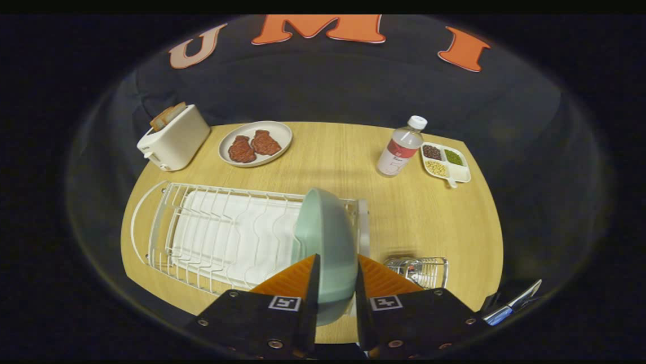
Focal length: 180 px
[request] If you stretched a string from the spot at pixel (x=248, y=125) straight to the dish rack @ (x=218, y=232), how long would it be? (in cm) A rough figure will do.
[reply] 33 centimetres
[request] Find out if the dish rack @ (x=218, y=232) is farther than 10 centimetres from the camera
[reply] yep
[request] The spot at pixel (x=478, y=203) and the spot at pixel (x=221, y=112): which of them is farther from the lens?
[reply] the spot at pixel (x=221, y=112)
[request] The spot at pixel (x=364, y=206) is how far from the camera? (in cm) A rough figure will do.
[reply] 27 centimetres
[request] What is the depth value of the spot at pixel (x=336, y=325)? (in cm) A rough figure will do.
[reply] 24 centimetres
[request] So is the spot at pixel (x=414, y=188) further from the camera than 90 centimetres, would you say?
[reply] nope
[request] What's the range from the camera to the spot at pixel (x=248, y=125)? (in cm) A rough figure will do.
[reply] 46 centimetres
